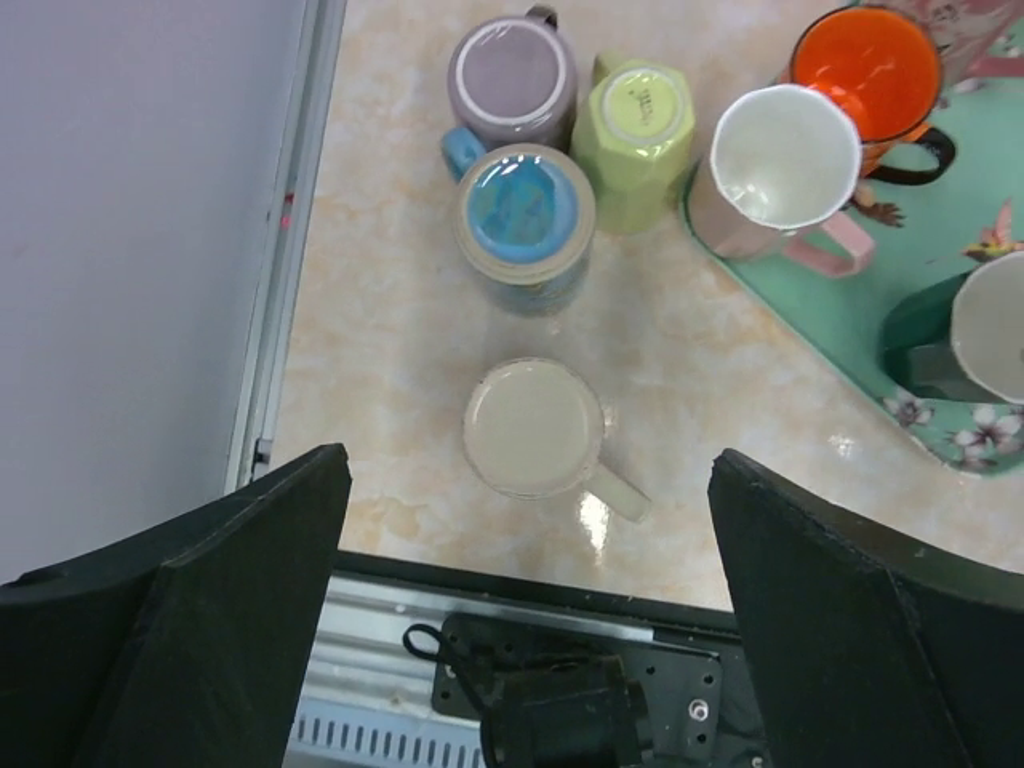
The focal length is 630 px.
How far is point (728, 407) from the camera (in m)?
0.453
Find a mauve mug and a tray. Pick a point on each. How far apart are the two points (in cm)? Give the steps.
Mauve mug: at (509, 68), depth ~ 39.2 cm
Tray: at (925, 228), depth ~ 44.8 cm
Gap in the image plane ~ 31.2 cm
Depth gap = 44.8 - 39.2 = 5.6 cm
Straight-line distance = sqrt(gap in the image plane**2 + depth gap**2) = sqrt(31.2**2 + 5.6**2) = 31.7 cm
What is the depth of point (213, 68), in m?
0.438
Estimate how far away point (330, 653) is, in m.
0.458
